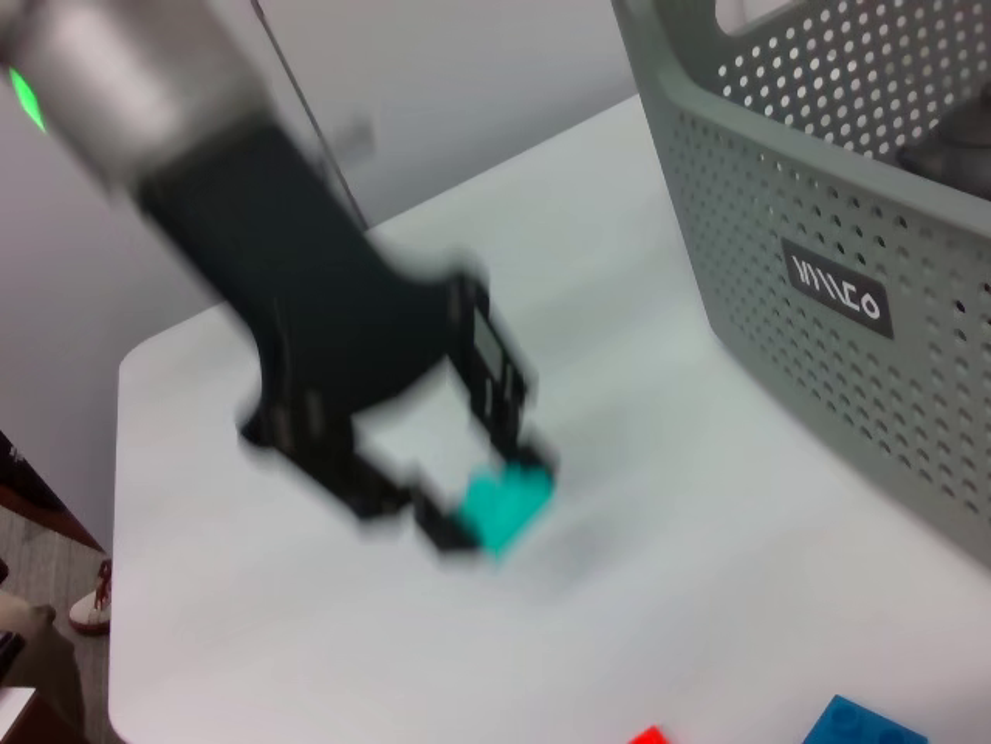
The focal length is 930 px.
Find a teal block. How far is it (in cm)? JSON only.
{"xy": [500, 504], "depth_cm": 34.1}
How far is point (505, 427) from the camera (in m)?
0.346
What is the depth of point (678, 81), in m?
0.358
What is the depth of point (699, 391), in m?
0.460
